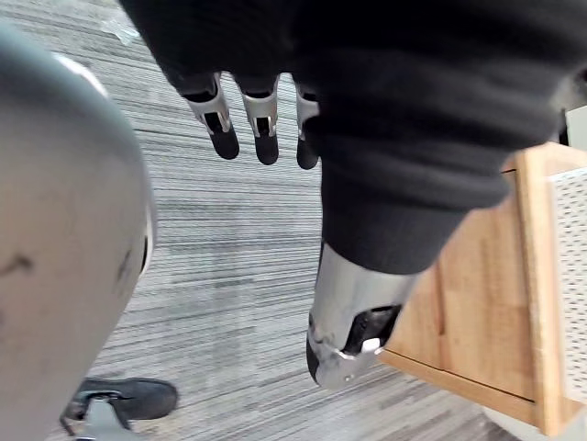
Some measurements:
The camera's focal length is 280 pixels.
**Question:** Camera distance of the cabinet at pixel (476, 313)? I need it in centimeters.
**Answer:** around 44.7 cm

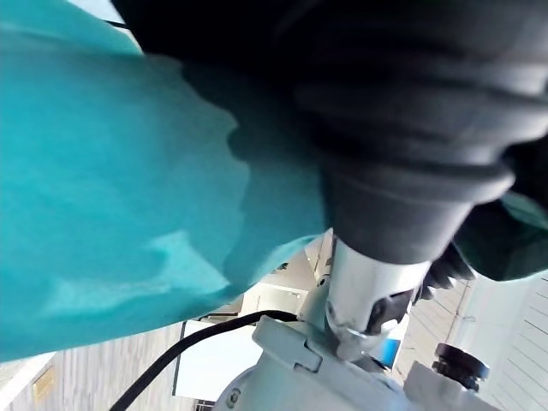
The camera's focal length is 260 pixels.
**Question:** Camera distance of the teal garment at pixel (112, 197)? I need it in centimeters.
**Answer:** around 7.7 cm

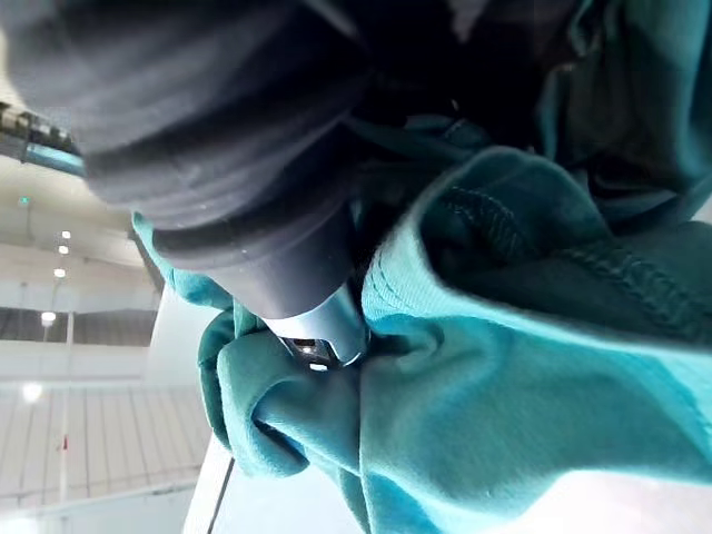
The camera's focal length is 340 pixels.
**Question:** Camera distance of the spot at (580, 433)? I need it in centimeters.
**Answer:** around 6.6 cm

